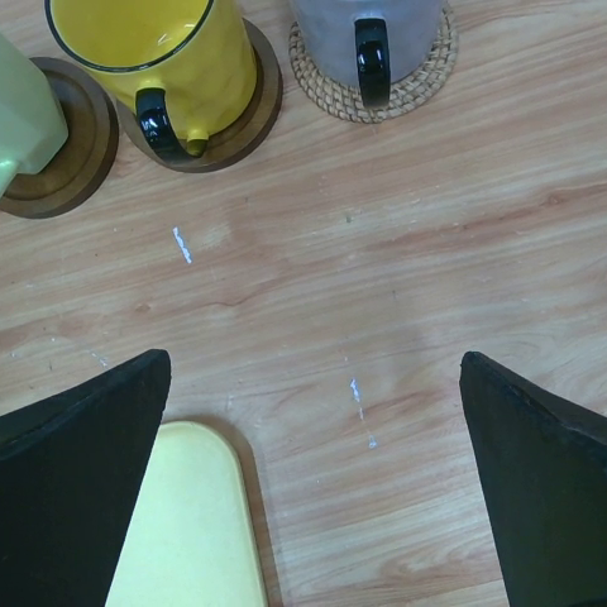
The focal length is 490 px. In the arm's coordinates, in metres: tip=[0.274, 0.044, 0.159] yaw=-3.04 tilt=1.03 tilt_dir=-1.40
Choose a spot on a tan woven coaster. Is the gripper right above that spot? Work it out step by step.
Tan woven coaster: at (335, 98)
Going straight down, the gripper lands at: (351, 371)
Error right in the picture ≈ -0.008 m
Error up in the picture ≈ 0.172 m
Picture right, in the arm's axes = (cos(yaw), sin(yaw)) = (cos(-3.04), sin(-3.04)) = (-0.995, -0.101)
Picture up, in the arm's axes = (-sin(yaw), cos(yaw)) = (0.101, -0.995)
Move = error right × picture right + error up × picture up = -0.008 × (-0.995, -0.101) + 0.172 × (0.101, -0.995) = (0.025, -0.170) m
New position = tip + move = (0.274, 0.044) + (0.025, -0.170) = (0.299, -0.126) m
Distance to move = √(0.025² + (-0.170)²) = 0.172 m
Lined up (within 0.02 m)? 0.172 ≥ 0.02, so no
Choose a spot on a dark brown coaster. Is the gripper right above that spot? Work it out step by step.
Dark brown coaster: at (232, 144)
Going straight down, the gripper lands at: (351, 371)
Error right in the picture ≈ -0.073 m
Error up in the picture ≈ 0.141 m
Picture right, in the arm's axes = (cos(yaw), sin(yaw)) = (cos(-3.04), sin(-3.04)) = (-0.995, -0.101)
Picture up, in the arm's axes = (-sin(yaw), cos(yaw)) = (0.101, -0.995)
Move = error right × picture right + error up × picture up = -0.073 × (-0.995, -0.101) + 0.141 × (0.101, -0.995) = (0.087, -0.133) m
New position = tip + move = (0.274, 0.044) + (0.087, -0.133) = (0.361, -0.089) m
Distance to move = √(0.087² + (-0.133)²) = 0.159 m
Lined up (within 0.02 m)? 0.159 ≥ 0.02, so no
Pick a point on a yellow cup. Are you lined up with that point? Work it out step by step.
Yellow cup: at (173, 57)
Going straight down, the gripper lands at: (351, 371)
Error right in the picture ≈ -0.075 m
Error up in the picture ≈ 0.144 m
Picture right, in the arm's axes = (cos(yaw), sin(yaw)) = (cos(-3.04), sin(-3.04)) = (-0.995, -0.101)
Picture up, in the arm's axes = (-sin(yaw), cos(yaw)) = (0.101, -0.995)
Move = error right × picture right + error up × picture up = -0.075 × (-0.995, -0.101) + 0.144 × (0.101, -0.995) = (0.089, -0.136) m
New position = tip + move = (0.274, 0.044) + (0.089, -0.136) = (0.363, -0.092) m
Distance to move = √(0.089² + (-0.136)²) = 0.163 m
Lined up (within 0.02 m)? 0.163 ≥ 0.02, so no
